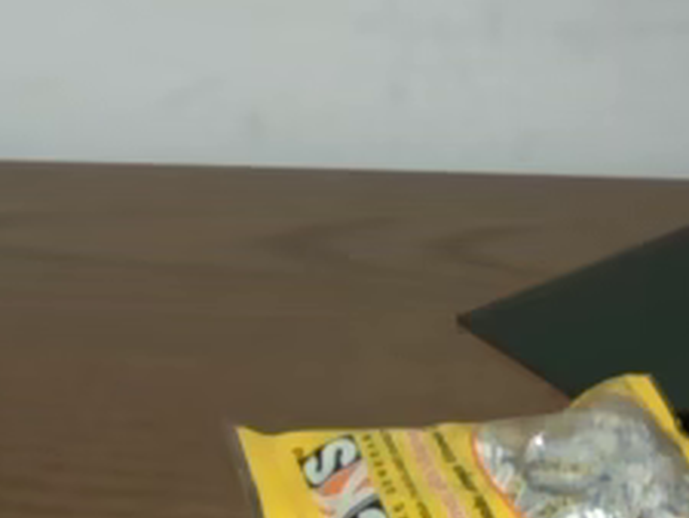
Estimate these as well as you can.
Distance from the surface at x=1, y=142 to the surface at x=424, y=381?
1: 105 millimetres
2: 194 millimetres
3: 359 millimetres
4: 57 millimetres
3
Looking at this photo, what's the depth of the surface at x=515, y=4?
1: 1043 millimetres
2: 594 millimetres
2
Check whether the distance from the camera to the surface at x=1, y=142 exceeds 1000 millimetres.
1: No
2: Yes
1
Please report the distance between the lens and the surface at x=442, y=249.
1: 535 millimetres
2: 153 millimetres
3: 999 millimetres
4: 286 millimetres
1
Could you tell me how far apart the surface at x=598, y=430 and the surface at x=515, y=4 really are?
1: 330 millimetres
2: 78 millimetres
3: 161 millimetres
1
